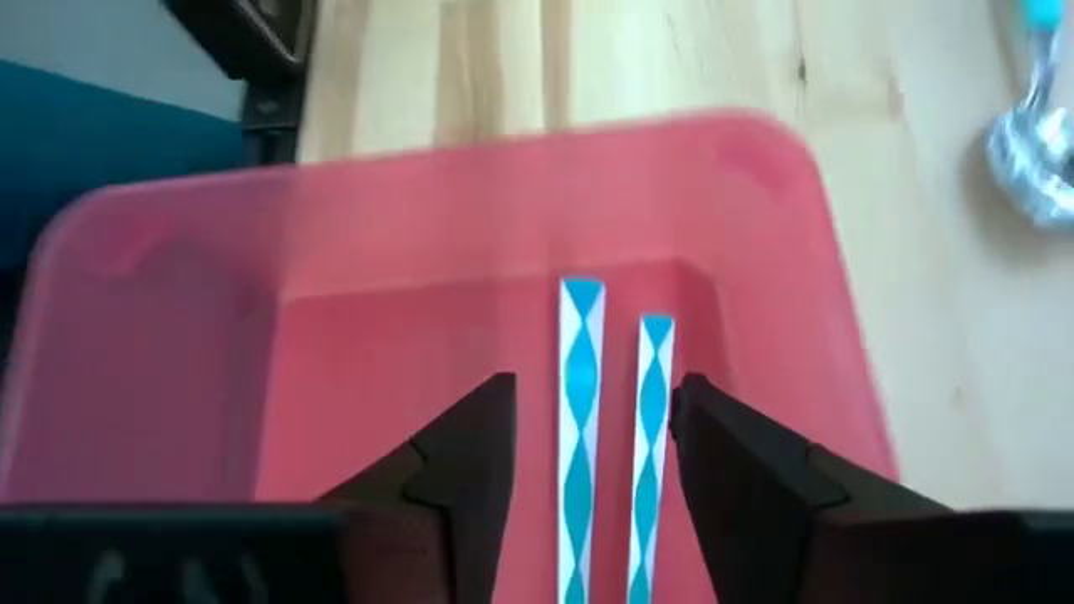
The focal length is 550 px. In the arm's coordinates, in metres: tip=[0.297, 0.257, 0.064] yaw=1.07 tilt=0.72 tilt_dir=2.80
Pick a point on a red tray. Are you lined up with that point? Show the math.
Red tray: pixel (200, 319)
Going straight down, the gripper lands at: (607, 437)
Offset right in the image ≈ -0.122 m
Offset up in the image ≈ 0.034 m
Image right, in the arm's axes = (cos(yaw), sin(yaw)) = (cos(1.07), sin(1.07)) = (0.480, 0.877)
Image up, in the arm's axes = (-sin(yaw), cos(yaw)) = (-0.877, 0.480)
Move = offset right * image right + offset up * image up = -0.122 * (0.480, 0.877) + 0.034 * (-0.877, 0.480) = (-0.088, -0.091) m
Goal = tip + move = (0.297, 0.257) + (-0.088, -0.091) = (0.209, 0.166) m
Distance to move = sqrt((-0.088)^2 + (-0.091)^2) = 0.127 m
Lined up (within 0.02 m)? 0.127 >= 0.02, so no
